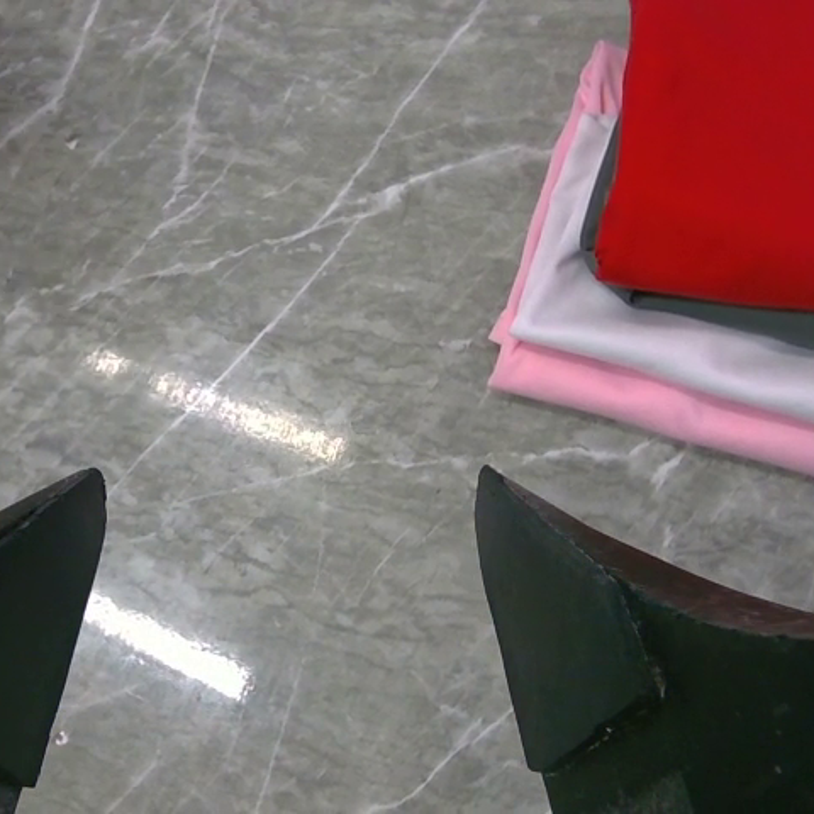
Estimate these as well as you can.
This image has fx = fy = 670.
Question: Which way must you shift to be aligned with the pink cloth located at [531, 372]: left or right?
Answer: Should be right.

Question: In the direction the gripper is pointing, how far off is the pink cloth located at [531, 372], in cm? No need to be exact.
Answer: 15 cm more.

